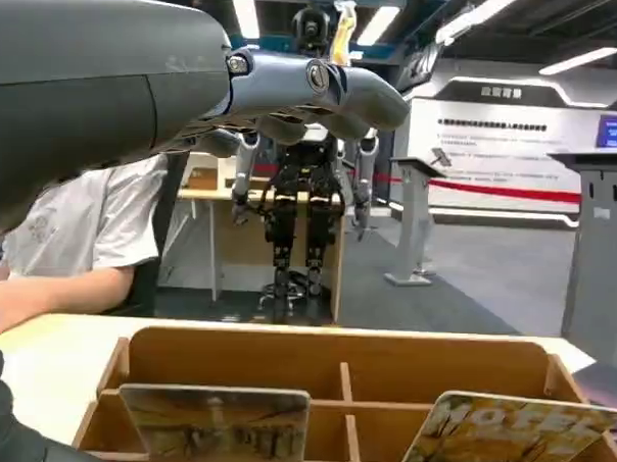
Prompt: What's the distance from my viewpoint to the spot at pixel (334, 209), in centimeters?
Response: The spot at pixel (334, 209) sits about 217.1 cm away.

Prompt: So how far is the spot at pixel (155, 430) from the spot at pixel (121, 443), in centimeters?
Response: Roughly 5.4 cm in a straight line.

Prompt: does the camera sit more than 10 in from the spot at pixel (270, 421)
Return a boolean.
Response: False

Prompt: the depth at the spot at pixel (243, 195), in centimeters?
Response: Approximately 212.3 cm.

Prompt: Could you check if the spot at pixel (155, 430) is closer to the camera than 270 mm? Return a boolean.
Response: True

